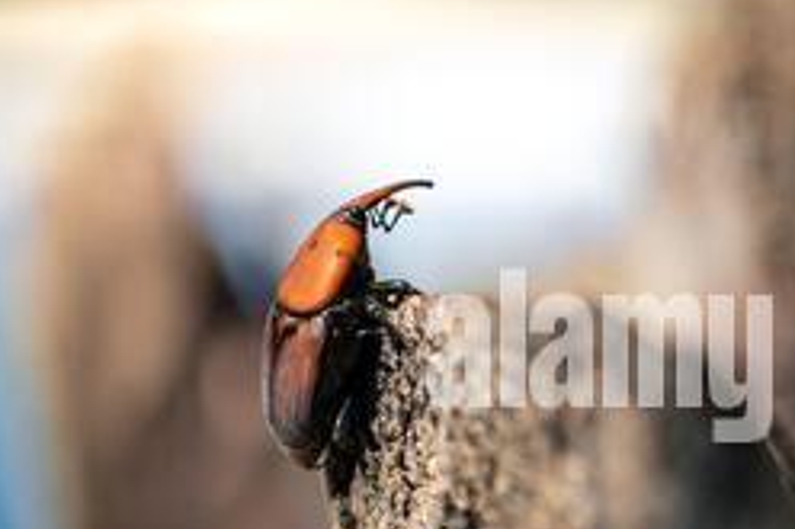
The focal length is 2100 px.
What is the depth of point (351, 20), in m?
0.301
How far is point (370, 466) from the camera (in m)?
0.220
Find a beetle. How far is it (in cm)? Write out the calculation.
Location: (328, 328)
Endpoints: (293, 460), (370, 190)
Apparent size = sqrt((370 - 293)**2 + (460 - 190)**2) = 281 px
Real size ~ 3.0 cm
Depth = focal length * real size / apparent size = 2100 * 3.0 / 281 = 22.4 cm
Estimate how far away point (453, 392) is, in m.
0.208
